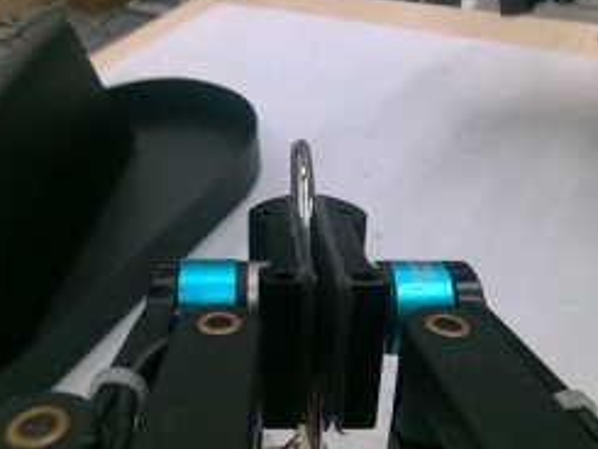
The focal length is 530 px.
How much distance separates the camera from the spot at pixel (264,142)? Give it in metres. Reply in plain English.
The spot at pixel (264,142) has a depth from the camera of 0.375 metres.
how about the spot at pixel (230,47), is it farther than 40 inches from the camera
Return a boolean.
false
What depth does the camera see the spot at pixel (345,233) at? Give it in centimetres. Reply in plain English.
In camera coordinates, the spot at pixel (345,233) has a depth of 9.9 centimetres.
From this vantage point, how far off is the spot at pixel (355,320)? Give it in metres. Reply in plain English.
Seen from the camera, the spot at pixel (355,320) lies at a depth of 0.082 metres.
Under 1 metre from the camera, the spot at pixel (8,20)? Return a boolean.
false
